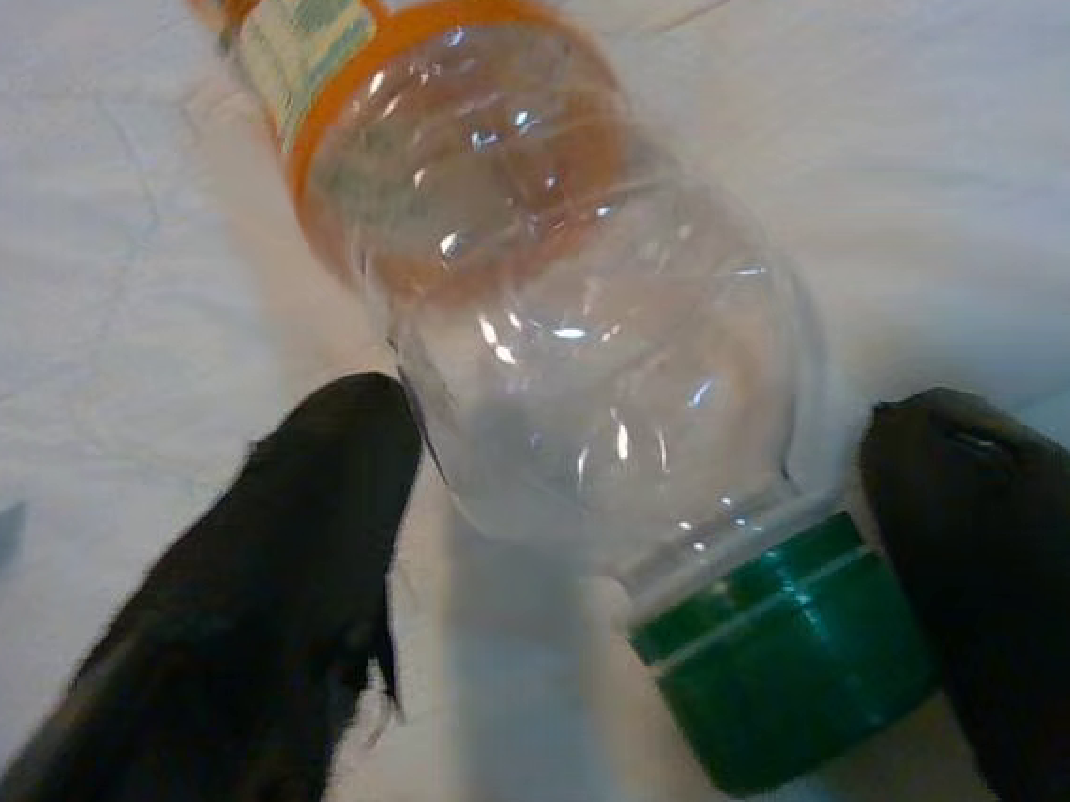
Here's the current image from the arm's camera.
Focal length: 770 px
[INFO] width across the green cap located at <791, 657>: 3 centimetres.
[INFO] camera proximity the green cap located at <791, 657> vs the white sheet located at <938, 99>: The green cap.
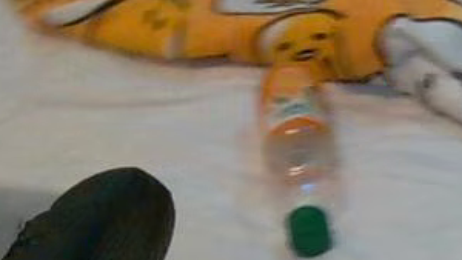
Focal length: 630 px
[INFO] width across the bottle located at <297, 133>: 5 centimetres.
